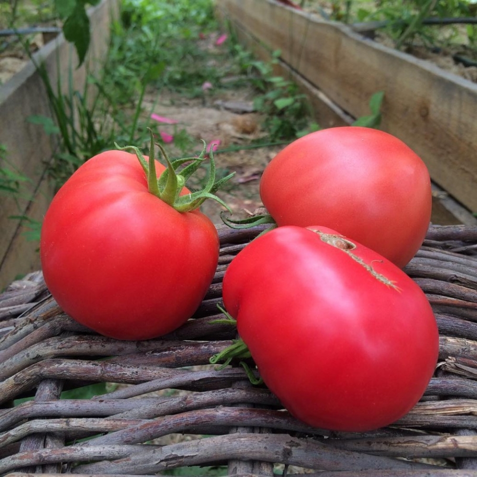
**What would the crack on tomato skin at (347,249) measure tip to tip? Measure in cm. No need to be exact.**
5 centimeters

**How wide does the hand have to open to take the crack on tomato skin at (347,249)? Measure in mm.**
7 millimeters

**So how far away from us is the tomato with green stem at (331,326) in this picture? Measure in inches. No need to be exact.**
12 inches

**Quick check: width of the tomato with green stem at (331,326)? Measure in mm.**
95 millimeters

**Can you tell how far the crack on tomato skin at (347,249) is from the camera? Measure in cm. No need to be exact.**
34 centimeters

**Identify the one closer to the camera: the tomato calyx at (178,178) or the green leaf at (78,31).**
the tomato calyx

